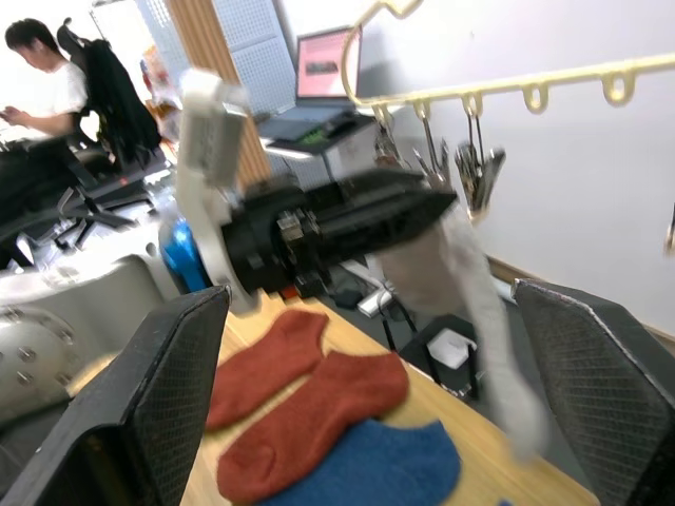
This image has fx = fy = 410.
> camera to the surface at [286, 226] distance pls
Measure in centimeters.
Somewhere near 18.6 cm.
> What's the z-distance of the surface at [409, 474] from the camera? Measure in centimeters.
I'd say 31.0 cm.
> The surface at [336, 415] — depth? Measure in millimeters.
Close to 361 mm.
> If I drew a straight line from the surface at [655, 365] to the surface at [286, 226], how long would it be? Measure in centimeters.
Somewhere around 14.6 cm.
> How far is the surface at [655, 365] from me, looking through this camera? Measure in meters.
0.063 m from the camera.
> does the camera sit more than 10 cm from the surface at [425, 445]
Yes
